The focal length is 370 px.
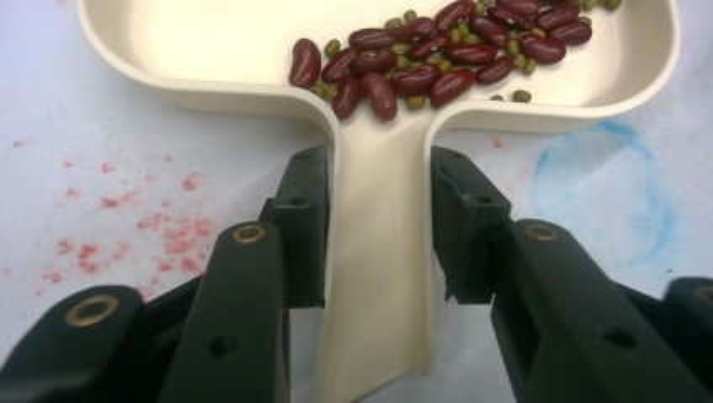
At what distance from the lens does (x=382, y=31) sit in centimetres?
10.7

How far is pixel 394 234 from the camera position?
97 mm

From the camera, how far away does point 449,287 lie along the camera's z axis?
7.6 cm

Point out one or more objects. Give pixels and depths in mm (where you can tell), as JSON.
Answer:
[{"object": "dustpan", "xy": [379, 319], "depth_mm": 93}, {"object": "blue ring stain", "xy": [606, 193]}]

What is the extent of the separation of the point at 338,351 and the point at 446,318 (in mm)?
33

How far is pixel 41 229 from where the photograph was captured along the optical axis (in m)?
0.107

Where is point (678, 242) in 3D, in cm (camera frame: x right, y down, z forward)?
(10.0, 1.3, 11.2)

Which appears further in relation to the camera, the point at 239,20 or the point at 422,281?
the point at 239,20

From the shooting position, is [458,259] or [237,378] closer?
[237,378]

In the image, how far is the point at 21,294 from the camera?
103mm

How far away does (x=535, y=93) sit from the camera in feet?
0.361

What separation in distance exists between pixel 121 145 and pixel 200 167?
2.6 centimetres

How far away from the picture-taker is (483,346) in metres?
0.103

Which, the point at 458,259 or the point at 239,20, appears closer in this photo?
the point at 458,259

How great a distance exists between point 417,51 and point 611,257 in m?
0.086

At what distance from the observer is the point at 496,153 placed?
0.116 m

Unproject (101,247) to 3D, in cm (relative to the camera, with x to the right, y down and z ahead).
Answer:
(-7.4, 1.4, 10.6)

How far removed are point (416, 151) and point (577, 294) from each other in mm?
57
